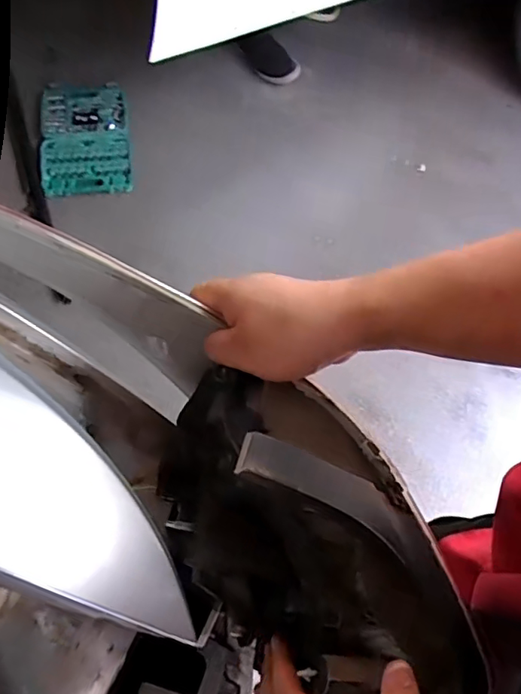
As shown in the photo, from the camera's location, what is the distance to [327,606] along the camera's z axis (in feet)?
1.126

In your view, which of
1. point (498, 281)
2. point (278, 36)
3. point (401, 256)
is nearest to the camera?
point (498, 281)

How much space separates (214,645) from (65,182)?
1425 millimetres

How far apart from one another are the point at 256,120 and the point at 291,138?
0.136 meters

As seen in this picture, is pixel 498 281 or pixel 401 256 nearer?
pixel 498 281

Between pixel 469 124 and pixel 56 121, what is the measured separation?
4.330ft

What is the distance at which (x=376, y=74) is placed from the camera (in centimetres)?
181.5

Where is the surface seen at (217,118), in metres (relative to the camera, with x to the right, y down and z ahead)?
(-0.140, -0.749, 1.763)

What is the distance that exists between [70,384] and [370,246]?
1.262 m

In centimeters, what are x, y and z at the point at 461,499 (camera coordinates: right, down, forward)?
(47.6, 36.2, 127.6)

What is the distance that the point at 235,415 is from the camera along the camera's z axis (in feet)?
1.226

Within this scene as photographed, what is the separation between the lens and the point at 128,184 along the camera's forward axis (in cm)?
159.3

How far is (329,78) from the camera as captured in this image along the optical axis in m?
1.814

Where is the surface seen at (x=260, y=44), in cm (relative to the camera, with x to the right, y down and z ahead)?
(-0.1, -96.4, 171.4)

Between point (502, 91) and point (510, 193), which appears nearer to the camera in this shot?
point (510, 193)

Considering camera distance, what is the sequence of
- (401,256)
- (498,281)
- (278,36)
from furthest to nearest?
(278,36) > (401,256) > (498,281)

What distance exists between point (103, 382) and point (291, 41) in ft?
5.465

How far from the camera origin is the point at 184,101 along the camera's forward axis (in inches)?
67.52

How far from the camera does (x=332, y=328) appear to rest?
0.331m

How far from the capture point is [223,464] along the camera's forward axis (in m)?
0.386

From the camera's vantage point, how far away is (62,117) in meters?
1.686

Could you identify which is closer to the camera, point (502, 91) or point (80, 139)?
point (80, 139)
